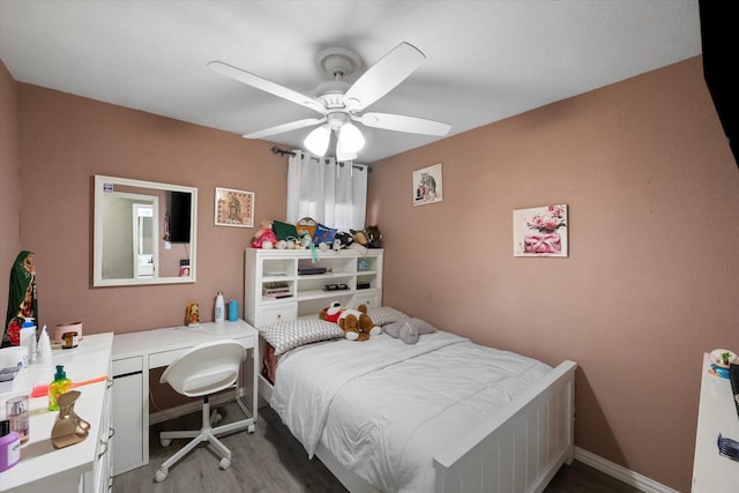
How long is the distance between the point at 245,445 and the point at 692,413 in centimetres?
277

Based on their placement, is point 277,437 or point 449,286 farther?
point 449,286

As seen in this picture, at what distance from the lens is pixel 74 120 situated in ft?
6.94

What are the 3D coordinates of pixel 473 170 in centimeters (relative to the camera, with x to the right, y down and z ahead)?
(91, -67, 266)

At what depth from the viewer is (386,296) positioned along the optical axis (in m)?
3.55

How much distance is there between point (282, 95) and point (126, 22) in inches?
30.7

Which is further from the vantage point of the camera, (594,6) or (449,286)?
(449,286)

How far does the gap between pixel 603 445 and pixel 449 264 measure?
5.30 feet

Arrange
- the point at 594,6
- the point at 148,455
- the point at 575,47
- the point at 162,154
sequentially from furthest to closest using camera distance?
the point at 162,154 > the point at 148,455 > the point at 575,47 > the point at 594,6

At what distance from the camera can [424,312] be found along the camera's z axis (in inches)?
122

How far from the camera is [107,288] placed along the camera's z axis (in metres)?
2.26

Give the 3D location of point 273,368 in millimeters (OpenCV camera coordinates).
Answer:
(-795, 1009, 2506)

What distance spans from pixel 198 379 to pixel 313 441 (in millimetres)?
853

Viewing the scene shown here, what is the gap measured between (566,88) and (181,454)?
3417 mm

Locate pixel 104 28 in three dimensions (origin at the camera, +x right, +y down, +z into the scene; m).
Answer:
(-1.26, -1.04, 1.44)

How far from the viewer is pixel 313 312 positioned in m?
3.32

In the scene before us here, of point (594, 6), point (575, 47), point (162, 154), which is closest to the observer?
point (594, 6)

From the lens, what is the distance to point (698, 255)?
1638 millimetres

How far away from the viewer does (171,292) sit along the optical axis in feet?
8.28

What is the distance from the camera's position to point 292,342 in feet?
7.66

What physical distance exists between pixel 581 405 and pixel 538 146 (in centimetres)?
184

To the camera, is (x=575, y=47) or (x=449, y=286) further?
(x=449, y=286)

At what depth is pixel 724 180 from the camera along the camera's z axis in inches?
61.3
